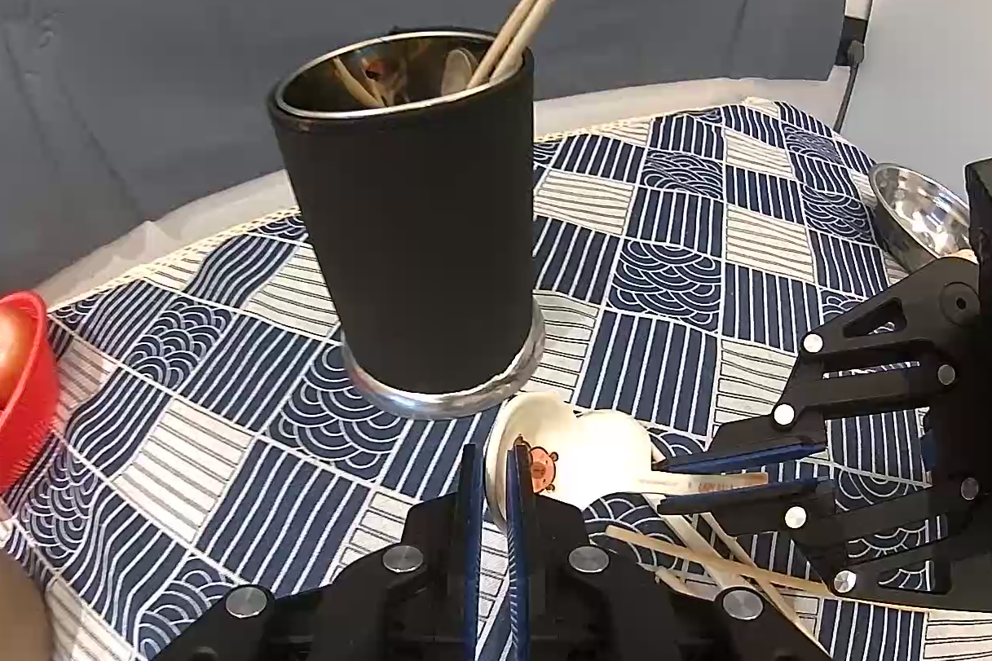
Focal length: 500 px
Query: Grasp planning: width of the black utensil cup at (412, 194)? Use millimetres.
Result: roughly 93mm
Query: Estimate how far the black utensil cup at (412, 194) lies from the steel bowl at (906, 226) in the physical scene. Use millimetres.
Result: The distance is about 374mm.
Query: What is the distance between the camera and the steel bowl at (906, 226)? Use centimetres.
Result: Maybe 28.5cm.
